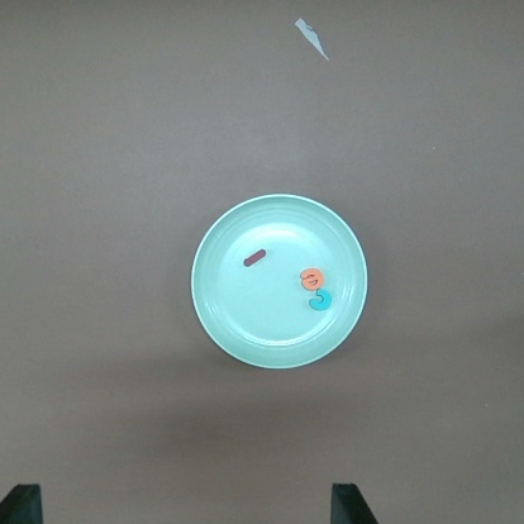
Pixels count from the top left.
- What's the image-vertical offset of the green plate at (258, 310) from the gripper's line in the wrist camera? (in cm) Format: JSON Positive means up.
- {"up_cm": 2.4}
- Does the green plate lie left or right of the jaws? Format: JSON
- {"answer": "right"}
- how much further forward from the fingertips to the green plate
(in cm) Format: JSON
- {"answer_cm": 41.5}
